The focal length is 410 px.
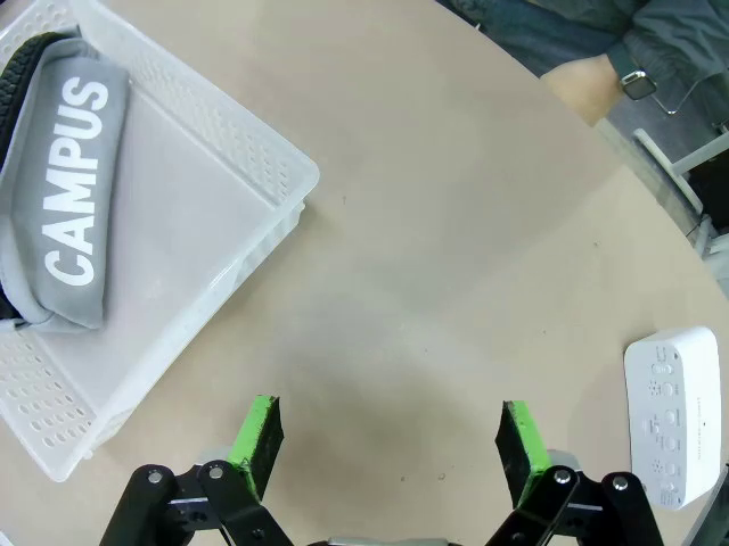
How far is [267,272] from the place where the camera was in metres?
0.25

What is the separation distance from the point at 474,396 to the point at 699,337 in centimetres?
17.1

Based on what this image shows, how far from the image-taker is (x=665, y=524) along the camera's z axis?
25.4cm

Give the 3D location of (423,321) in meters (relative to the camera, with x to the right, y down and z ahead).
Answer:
(0.037, 0.024, 0.261)

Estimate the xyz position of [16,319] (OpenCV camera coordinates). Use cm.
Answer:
(-22.0, 2.3, 19.3)

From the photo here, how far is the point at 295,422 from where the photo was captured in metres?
0.24

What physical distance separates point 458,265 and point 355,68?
0.551ft

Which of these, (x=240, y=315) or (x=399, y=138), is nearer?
(x=240, y=315)

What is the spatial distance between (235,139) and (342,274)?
10.6 cm

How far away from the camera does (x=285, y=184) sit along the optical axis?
0.22m

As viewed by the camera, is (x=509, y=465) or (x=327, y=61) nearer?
(x=509, y=465)

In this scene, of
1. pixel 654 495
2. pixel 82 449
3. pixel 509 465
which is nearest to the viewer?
pixel 509 465

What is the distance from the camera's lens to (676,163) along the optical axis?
1.27 meters

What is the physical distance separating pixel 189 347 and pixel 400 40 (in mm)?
281

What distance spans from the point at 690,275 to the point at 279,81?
0.39 meters

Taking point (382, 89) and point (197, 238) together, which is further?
point (382, 89)

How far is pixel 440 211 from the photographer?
10.79 inches

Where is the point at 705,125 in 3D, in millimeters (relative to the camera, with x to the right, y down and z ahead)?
(1633, -756, 1379)

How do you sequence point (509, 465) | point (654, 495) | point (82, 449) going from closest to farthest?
point (509, 465), point (82, 449), point (654, 495)

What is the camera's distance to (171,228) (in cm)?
24.9

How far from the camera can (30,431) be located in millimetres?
156

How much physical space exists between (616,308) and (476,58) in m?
0.23

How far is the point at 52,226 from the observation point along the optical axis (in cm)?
20.2
